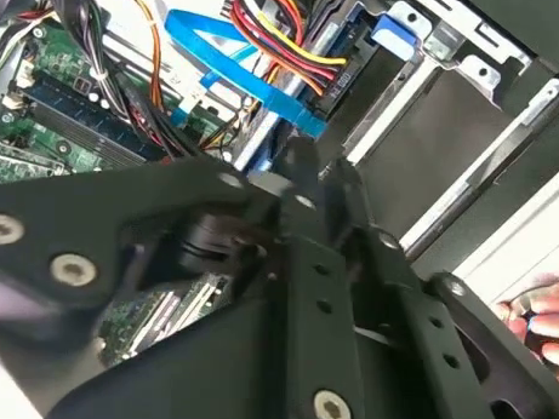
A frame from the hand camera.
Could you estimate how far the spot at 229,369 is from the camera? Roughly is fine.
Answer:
Estimated at 7 cm.
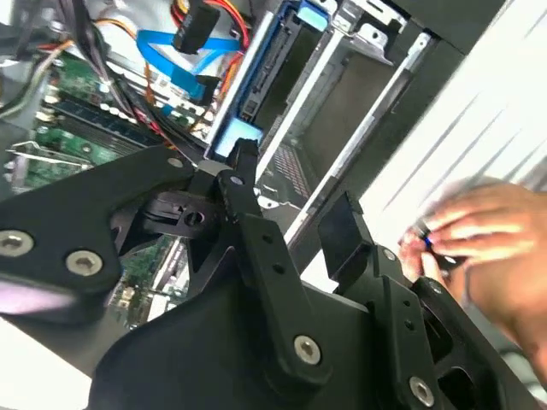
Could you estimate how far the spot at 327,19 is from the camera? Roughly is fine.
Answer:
Estimated at 18 cm.
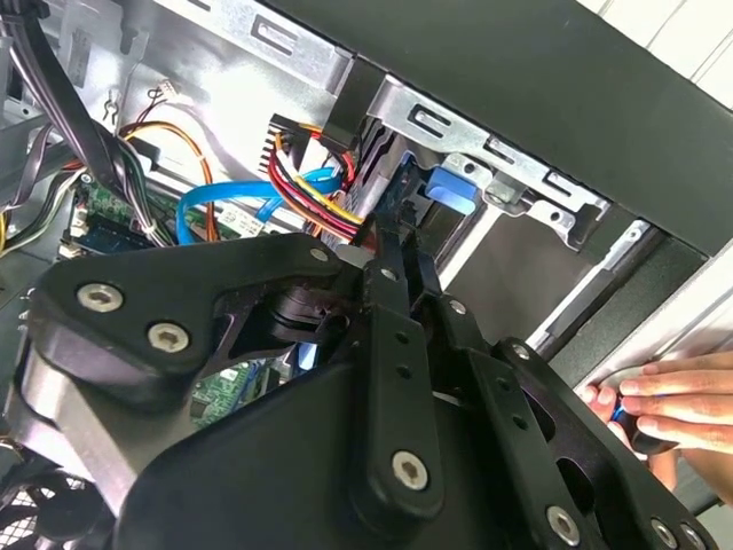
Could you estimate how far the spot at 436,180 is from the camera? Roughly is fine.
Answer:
Estimated at 15 cm.
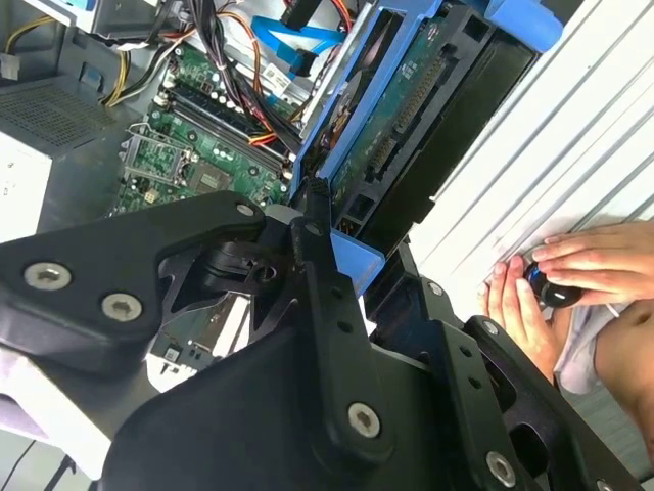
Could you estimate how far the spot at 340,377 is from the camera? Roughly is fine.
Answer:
Estimated at 7 cm.
